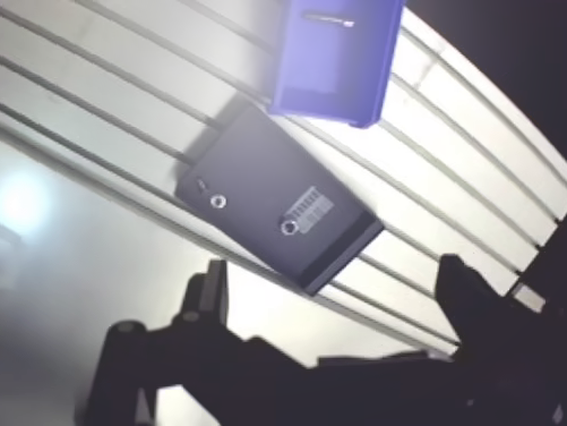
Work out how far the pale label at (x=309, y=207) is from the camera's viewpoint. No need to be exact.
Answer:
The depth is 498 mm.
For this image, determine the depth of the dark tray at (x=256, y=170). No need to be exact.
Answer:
Roughly 474 mm from the viewpoint.
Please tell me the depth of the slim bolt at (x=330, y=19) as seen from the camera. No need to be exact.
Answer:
It's roughly 410 mm from the lens.
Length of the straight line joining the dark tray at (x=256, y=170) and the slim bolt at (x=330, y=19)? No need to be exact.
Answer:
That's roughly 181 mm.
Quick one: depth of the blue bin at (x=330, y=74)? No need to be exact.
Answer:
About 444 mm.
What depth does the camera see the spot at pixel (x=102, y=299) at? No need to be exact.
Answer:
514 mm, roughly.
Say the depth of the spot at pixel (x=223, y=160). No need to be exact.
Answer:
Around 465 mm.
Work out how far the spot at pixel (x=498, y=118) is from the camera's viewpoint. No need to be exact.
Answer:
About 489 mm from the camera.
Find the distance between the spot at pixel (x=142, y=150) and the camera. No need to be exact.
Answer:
Roughly 455 mm.
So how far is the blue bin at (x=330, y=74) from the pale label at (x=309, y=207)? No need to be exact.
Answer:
Around 151 mm, point to point.
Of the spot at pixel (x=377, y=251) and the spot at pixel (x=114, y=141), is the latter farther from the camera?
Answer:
no
